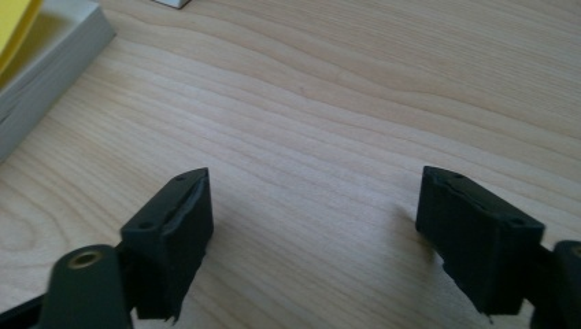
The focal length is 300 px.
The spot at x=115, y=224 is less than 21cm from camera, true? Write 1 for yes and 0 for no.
1

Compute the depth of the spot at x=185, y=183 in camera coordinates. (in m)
0.079

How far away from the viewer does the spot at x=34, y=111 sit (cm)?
12.5

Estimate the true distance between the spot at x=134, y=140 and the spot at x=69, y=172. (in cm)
2.6

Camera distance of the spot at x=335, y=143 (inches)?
4.8

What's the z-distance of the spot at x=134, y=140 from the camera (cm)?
12.2

